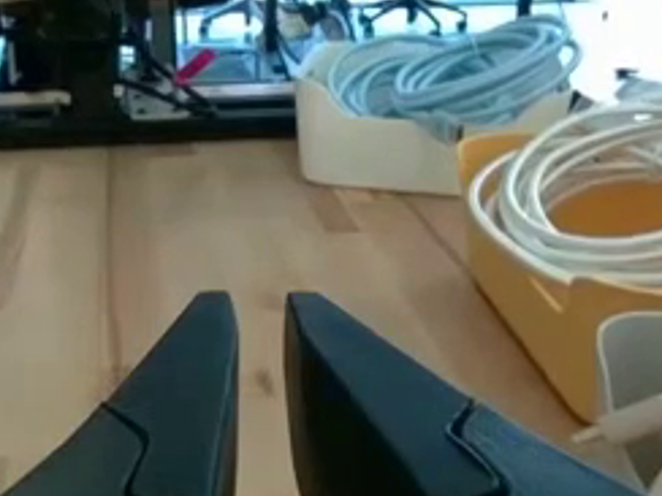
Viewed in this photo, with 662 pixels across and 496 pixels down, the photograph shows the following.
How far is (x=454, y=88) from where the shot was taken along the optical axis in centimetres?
64.5

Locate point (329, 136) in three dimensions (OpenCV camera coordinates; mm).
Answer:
(-3, -82, 654)

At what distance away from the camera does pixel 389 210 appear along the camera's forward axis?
2.056ft

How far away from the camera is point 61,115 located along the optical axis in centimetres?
73.4

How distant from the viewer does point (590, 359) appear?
39.1cm

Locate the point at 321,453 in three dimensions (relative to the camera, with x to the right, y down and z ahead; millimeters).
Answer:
(-1, 22, 97)

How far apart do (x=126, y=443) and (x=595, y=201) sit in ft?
1.643

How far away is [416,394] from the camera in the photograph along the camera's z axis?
83mm

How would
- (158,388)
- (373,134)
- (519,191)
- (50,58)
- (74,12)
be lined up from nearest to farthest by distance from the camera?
1. (158,388)
2. (519,191)
3. (74,12)
4. (373,134)
5. (50,58)

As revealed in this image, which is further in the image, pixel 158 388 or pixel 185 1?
pixel 185 1

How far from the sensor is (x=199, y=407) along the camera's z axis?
76mm

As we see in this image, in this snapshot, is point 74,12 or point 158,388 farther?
point 74,12

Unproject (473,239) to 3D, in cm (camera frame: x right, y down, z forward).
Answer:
(7.6, -0.5, 50.6)

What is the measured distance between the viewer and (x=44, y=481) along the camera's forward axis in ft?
0.201

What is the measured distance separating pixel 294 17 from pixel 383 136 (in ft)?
11.856

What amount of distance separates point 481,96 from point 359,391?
0.572 metres

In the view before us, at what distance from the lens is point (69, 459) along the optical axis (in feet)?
0.217

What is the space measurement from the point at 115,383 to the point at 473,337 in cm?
18.6

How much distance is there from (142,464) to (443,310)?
0.441m

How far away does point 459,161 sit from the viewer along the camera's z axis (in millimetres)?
514

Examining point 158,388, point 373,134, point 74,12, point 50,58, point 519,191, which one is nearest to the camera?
point 158,388

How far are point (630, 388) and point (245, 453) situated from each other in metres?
0.152

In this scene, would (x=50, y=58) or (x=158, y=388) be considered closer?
(x=158, y=388)
